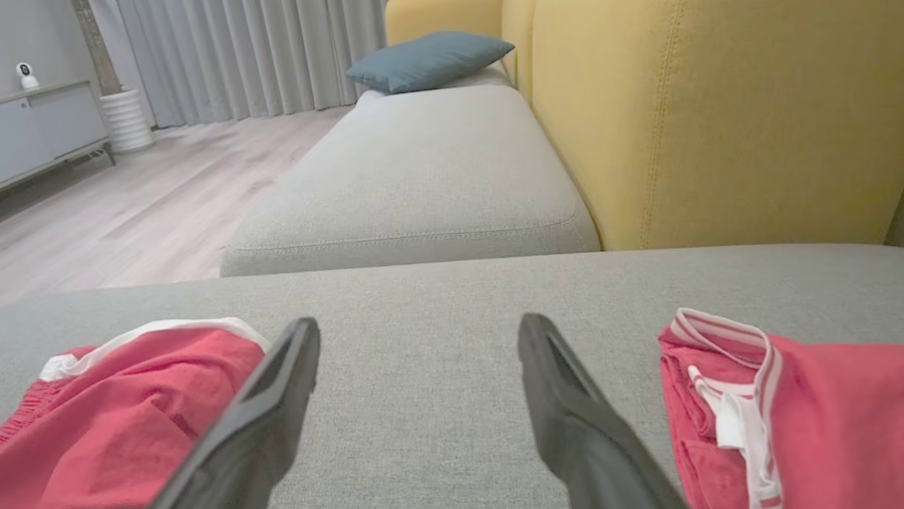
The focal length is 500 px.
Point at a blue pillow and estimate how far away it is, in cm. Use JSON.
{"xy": [426, 62], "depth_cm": 164.2}
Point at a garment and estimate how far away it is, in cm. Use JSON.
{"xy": [56, 479], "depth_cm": 25.0}
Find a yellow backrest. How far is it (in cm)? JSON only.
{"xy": [734, 52], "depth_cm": 47.7}
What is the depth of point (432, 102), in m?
1.346
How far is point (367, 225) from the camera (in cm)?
70.3
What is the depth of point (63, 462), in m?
0.259
